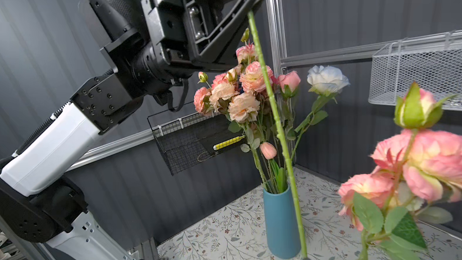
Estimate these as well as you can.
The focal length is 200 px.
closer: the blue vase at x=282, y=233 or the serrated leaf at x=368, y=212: the serrated leaf
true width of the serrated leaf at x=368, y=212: 2.1 centimetres
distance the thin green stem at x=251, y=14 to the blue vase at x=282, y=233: 49.5 centimetres
